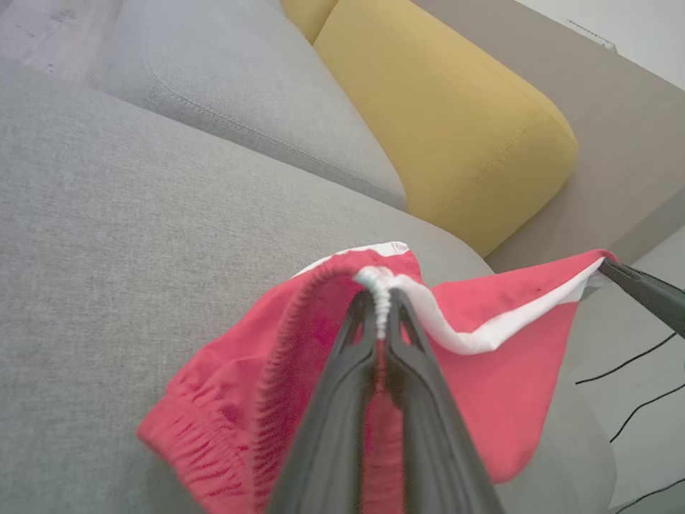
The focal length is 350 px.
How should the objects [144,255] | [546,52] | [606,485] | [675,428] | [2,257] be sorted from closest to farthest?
[2,257], [144,255], [606,485], [675,428], [546,52]

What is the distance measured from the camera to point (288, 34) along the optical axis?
1114 mm

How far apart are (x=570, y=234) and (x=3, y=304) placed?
1017mm

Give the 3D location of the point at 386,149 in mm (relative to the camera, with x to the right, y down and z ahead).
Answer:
(123, -297, 971)

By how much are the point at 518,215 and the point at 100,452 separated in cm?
94.4

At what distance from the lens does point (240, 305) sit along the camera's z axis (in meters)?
0.23

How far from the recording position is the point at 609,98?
0.84 meters

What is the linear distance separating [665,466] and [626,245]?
0.61m

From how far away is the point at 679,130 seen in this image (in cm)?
70.5

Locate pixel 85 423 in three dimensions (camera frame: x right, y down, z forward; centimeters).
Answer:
(-10.6, 6.9, 14.8)

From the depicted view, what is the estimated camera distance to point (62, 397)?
0.489 feet

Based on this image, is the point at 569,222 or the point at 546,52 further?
the point at 546,52

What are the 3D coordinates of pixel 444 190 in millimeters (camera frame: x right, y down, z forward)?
(240, -156, 804)

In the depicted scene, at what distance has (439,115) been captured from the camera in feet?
2.80

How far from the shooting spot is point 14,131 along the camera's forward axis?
230mm

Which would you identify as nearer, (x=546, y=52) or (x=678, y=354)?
(x=678, y=354)

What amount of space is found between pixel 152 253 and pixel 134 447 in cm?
11.3

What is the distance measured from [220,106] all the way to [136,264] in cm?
39.4

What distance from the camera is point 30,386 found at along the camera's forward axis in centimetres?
14.6

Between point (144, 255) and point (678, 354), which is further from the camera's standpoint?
point (678, 354)

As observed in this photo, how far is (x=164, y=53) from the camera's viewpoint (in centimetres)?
54.6

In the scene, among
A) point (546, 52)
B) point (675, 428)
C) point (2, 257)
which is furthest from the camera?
point (546, 52)

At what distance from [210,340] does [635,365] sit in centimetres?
117.4
